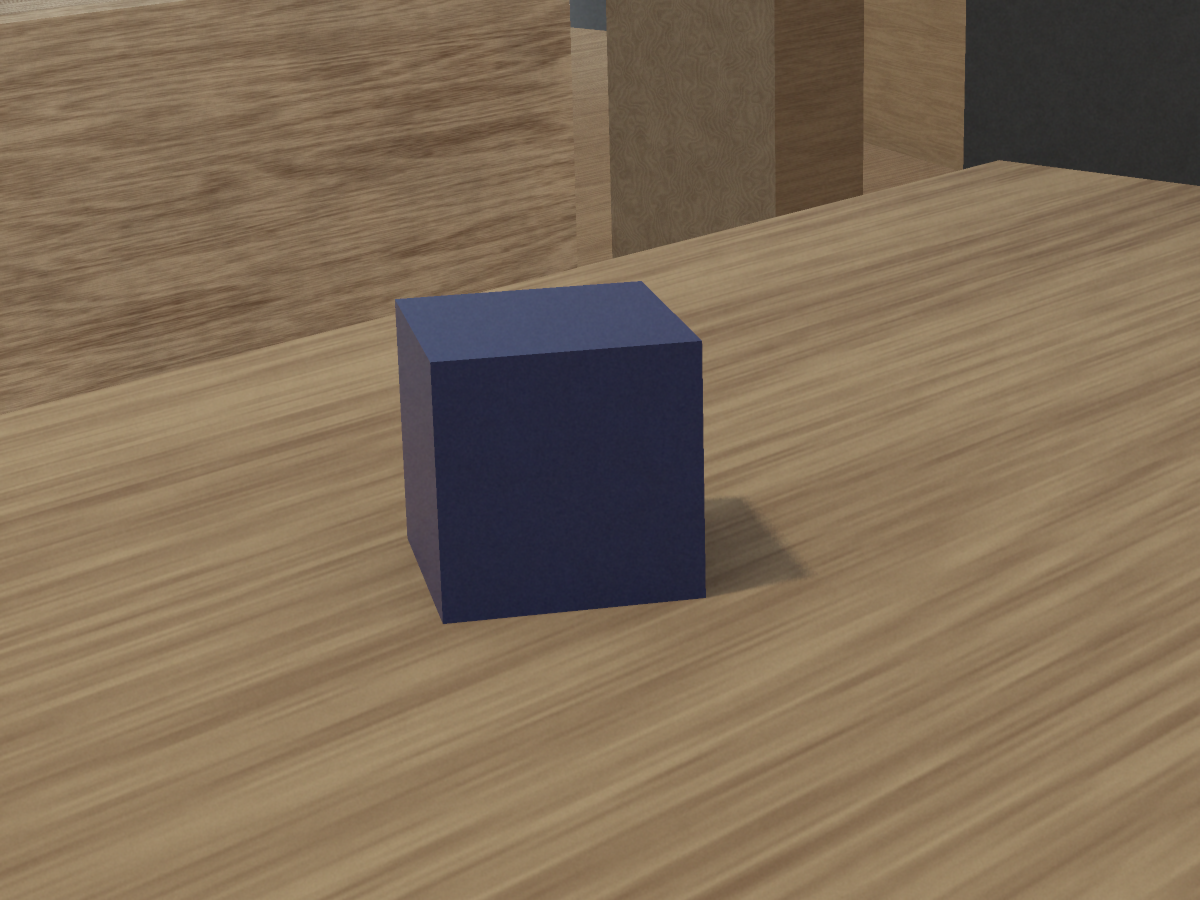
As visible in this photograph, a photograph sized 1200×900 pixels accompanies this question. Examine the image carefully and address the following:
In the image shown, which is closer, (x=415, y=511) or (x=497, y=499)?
(x=497, y=499)

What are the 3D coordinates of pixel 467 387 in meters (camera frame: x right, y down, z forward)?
(-0.018, -0.009, 0.332)

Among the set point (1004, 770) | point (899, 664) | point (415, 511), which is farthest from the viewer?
point (415, 511)

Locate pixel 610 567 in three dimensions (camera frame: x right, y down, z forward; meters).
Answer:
(0.001, 0.017, 0.344)

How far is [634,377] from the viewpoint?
1.105 feet

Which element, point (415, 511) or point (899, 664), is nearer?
point (899, 664)

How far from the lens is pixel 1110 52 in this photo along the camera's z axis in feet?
2.081

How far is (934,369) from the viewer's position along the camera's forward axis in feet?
1.518

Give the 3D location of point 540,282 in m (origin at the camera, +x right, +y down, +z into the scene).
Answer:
(-0.013, -0.037, 0.541)

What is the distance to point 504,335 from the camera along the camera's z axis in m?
0.343

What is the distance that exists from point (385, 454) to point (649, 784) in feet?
0.468

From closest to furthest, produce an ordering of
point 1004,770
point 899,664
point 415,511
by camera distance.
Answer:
point 1004,770 → point 899,664 → point 415,511

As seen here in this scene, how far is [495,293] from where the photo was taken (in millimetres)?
367

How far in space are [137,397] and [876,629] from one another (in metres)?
0.179

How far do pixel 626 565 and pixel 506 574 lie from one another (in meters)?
0.017

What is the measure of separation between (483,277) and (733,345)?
1.113m

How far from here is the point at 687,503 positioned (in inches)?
13.53

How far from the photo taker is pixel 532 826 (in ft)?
0.916

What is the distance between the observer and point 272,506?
394mm

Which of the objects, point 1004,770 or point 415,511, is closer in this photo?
point 1004,770

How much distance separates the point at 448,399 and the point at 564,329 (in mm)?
23

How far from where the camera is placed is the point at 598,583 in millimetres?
344

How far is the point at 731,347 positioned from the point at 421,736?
193 mm
